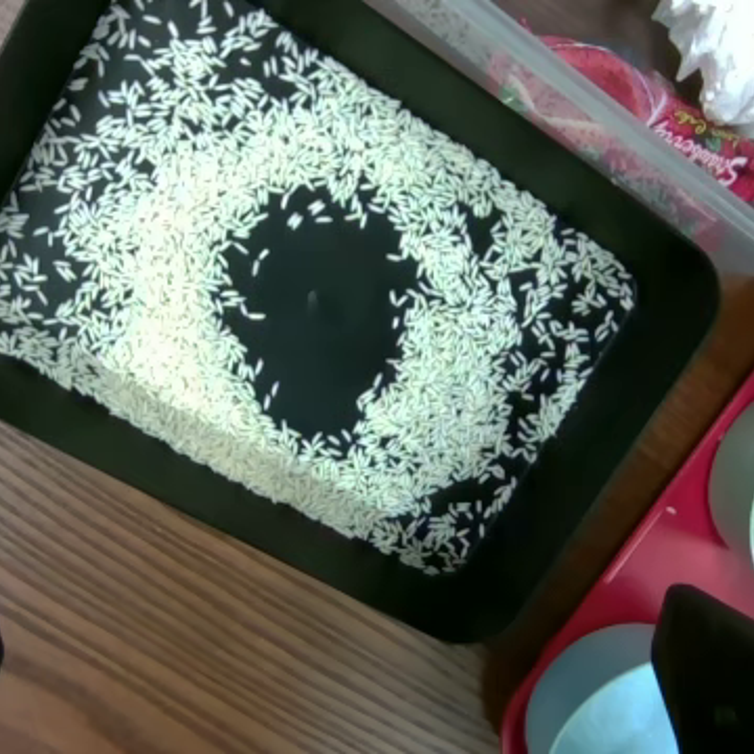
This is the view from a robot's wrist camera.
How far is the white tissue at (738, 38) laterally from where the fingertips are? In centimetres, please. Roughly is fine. right 15 centimetres
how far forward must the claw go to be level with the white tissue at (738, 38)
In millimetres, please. 208 millimetres
